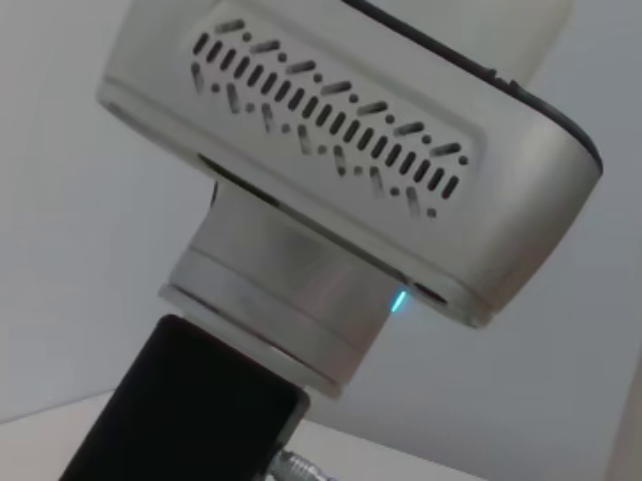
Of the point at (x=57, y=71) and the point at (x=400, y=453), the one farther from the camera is the point at (x=400, y=453).
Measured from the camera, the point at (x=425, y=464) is 886 mm away.
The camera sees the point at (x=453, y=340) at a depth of 905 mm.
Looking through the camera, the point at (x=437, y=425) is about 918 mm away.
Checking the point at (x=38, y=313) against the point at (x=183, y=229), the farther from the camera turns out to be the point at (x=183, y=229).
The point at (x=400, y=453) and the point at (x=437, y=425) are 43 mm apart.
